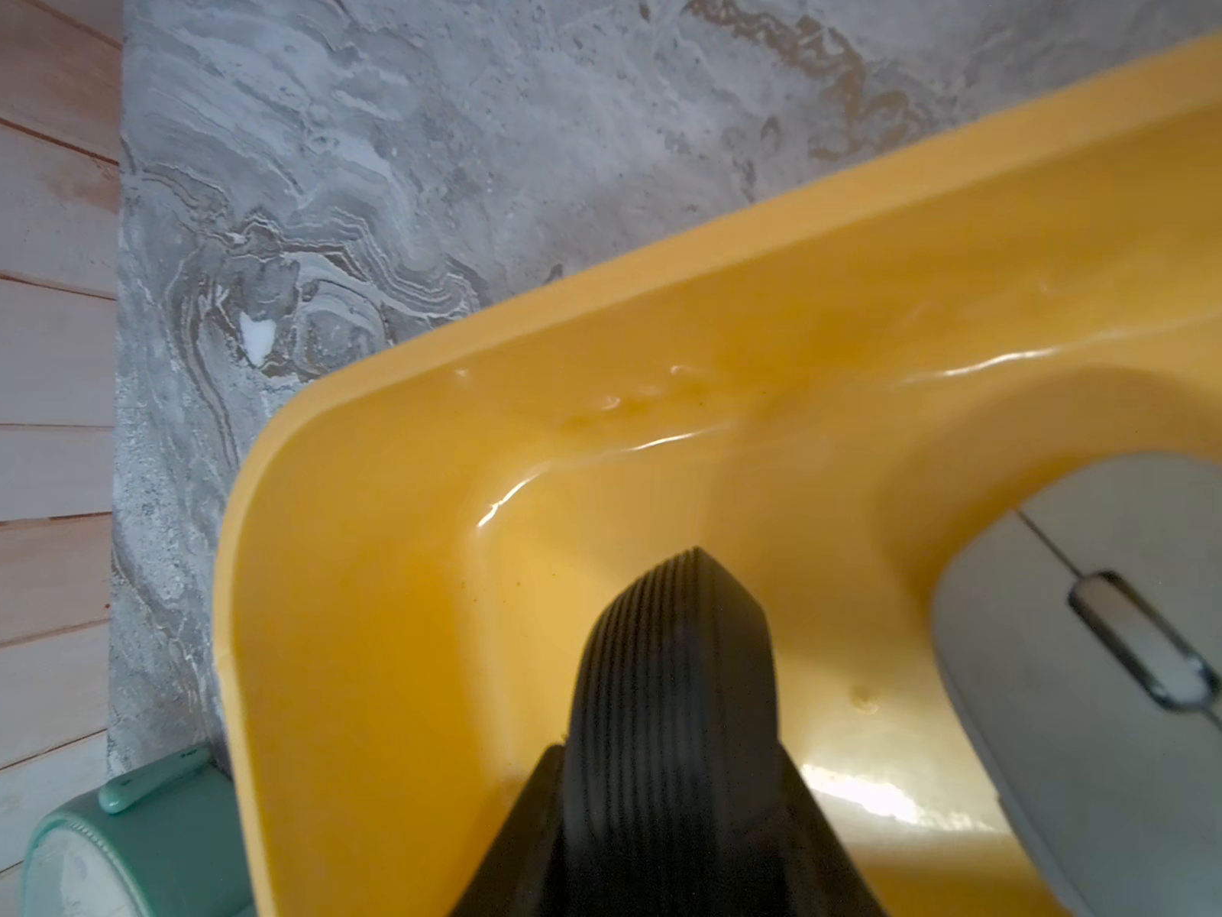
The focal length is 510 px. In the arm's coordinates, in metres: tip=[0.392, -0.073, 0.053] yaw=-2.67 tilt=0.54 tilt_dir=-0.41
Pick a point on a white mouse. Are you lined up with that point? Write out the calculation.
White mouse: pixel (1171, 635)
Where the gripper would land: (713, 673)
Offset right in the image ~ 0.076 m
Offset up in the image ~ 0.030 m
Image right, in the arm's axes = (cos(yaw), sin(yaw)) = (cos(-2.67), sin(-2.67)) = (-0.891, -0.454)
Image up, in the arm's axes = (-sin(yaw), cos(yaw)) = (0.454, -0.891)
Move = offset right * image right + offset up * image up = 0.076 * (-0.891, -0.454) + 0.030 * (0.454, -0.891) = (-0.054, -0.061) m
New position = tip + move = (0.392, -0.073) + (-0.054, -0.061) = (0.338, -0.134) m
Length of the move = sqrt((-0.054)**2 + (-0.061)**2) = 0.081 m
Lined up (within 0.02 m)? 0.081 >= 0.02, so no
